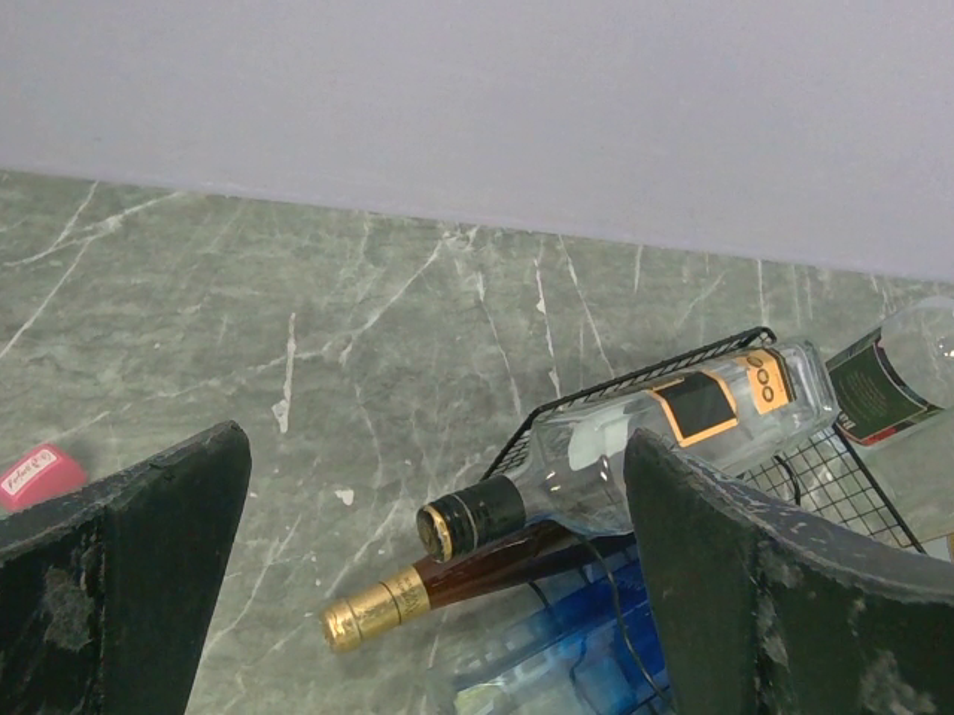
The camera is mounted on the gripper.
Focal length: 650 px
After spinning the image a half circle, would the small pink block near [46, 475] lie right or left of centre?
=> Right
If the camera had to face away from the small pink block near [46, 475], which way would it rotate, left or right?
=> Right
